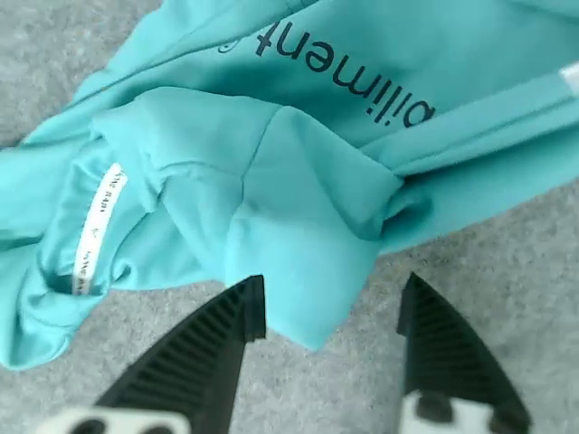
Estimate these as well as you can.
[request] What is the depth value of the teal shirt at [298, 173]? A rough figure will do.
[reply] 15 centimetres
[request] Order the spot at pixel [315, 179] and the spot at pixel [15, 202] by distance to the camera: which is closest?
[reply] the spot at pixel [315, 179]
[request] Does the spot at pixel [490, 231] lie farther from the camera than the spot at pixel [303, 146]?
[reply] yes
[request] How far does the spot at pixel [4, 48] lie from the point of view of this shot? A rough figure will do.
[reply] 21 centimetres
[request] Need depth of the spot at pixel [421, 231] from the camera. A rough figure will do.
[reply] 16 centimetres
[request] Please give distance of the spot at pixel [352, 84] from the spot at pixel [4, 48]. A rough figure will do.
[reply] 18 centimetres
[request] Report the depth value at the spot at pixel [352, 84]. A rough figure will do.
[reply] 19 centimetres
